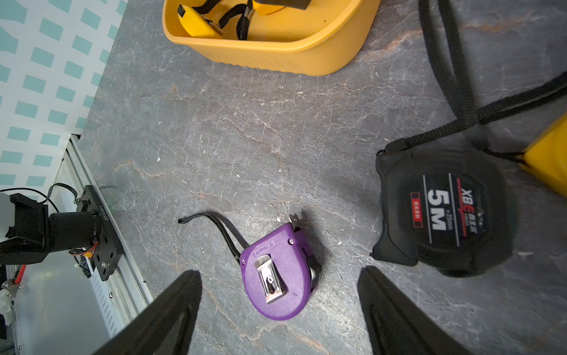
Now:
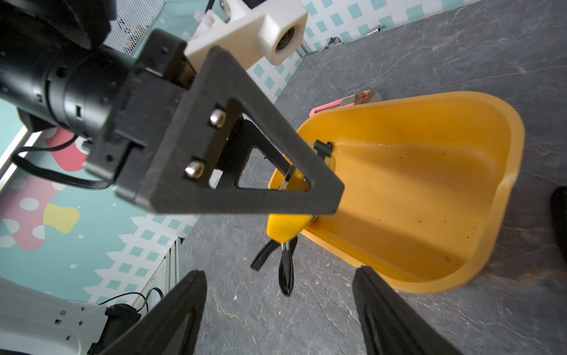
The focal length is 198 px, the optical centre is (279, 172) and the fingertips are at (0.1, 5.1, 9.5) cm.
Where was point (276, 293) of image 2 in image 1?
[198, 138]
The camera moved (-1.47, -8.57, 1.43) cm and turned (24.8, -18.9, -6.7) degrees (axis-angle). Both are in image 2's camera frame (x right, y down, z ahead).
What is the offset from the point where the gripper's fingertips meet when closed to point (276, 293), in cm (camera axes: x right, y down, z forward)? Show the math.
In image 1: (198, 138)
Lens distortion: small, but non-square pixels can throw off triangulation
Depth by eye ≈ 28.5 cm
Right of the camera ≈ -0.4 cm
Down from the camera ≈ 16.3 cm
Offset = (right, down, depth) - fingertips = (-0.4, 16.3, 28.5) - (0.1, 5.1, 9.5) = (-0.5, 11.2, 19.0) cm
Between the fingers? no
